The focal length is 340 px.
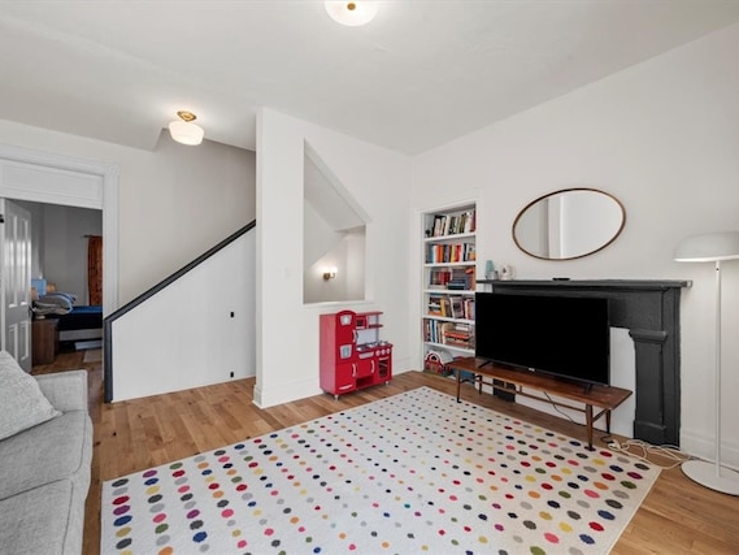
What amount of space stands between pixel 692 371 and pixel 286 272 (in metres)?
3.26

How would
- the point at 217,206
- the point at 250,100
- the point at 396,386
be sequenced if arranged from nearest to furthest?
the point at 250,100 → the point at 396,386 → the point at 217,206

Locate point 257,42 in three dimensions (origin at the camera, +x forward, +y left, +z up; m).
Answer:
(2.31, 0.75, 1.58)

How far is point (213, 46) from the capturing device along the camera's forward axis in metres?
2.35

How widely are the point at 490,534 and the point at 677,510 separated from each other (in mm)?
1054

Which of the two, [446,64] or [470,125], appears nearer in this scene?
[446,64]

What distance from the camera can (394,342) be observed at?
426 centimetres

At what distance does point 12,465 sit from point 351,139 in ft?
11.9

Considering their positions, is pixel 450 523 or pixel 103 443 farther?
pixel 103 443

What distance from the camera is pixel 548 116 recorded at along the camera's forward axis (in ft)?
10.1

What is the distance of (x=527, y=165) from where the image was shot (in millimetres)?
3234

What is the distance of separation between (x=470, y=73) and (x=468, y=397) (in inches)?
113

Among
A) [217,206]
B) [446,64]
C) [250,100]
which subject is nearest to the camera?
[446,64]

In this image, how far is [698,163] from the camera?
230 cm

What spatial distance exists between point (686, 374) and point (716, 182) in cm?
130

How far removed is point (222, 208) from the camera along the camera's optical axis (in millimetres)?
4996

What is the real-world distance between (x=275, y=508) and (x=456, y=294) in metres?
2.85

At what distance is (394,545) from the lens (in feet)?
5.05

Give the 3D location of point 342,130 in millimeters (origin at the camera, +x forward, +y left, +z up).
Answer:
(3733, 297, 1597)

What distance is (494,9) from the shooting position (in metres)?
2.01

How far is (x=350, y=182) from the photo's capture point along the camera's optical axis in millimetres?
3899

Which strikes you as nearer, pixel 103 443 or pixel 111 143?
pixel 103 443

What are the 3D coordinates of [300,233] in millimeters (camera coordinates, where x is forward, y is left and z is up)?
(3425, 688, 441)
